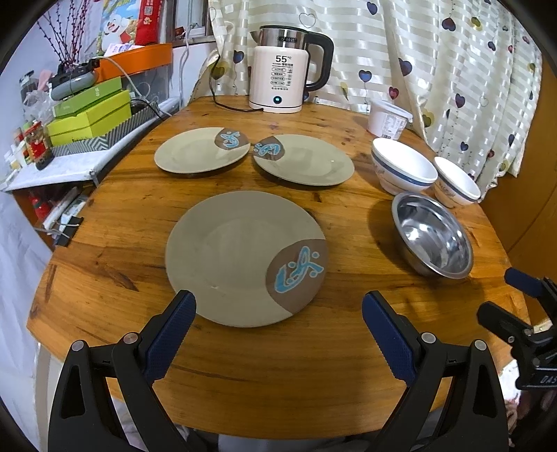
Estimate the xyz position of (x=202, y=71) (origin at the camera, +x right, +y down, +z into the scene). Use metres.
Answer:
(-0.217, -0.467, 0.460)

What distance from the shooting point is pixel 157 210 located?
227 mm

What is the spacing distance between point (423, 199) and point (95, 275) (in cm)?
40.0

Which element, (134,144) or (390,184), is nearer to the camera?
(390,184)

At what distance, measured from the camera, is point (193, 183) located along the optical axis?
0.263 m

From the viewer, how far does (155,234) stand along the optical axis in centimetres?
20.5

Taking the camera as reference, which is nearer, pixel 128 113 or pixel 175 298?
pixel 175 298

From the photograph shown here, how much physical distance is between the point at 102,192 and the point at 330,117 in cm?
55.2

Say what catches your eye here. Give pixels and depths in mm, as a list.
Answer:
- desk [279,362]: 140 mm

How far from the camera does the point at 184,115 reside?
0.442 metres

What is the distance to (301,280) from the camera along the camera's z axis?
0.177 meters

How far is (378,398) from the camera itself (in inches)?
4.67

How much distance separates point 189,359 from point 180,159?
269mm

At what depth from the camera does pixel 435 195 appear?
0.311m

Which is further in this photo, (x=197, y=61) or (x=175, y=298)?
(x=197, y=61)

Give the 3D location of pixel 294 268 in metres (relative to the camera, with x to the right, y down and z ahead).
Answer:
(0.016, 0.032, 0.187)

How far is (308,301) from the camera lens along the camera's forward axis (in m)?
0.161

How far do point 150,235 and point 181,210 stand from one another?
0.157ft
